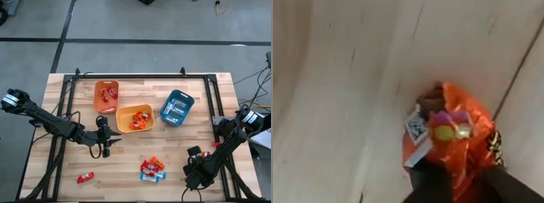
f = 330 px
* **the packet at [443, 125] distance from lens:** 3.5 inches.
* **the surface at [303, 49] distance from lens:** 3.9 inches.
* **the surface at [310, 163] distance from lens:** 4.6 inches.
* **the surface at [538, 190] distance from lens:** 4.9 inches.
